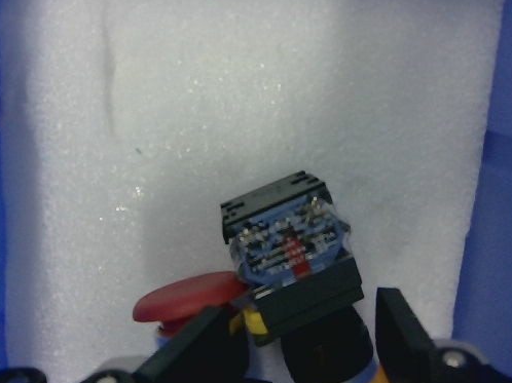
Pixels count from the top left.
Is the gripper's right side, from the camera's view, the side facing the foam?
Options: yes | no
no
Would a rule saying the gripper must be to the right of the foam, in the camera's view, be satisfied?
Options: no | yes
yes
